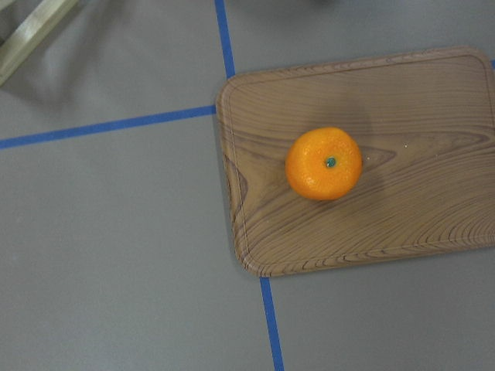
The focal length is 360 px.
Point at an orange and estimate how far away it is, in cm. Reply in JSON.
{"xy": [323, 161], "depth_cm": 33.2}
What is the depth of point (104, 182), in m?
0.40
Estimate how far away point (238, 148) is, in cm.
38.6
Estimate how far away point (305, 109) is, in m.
0.39
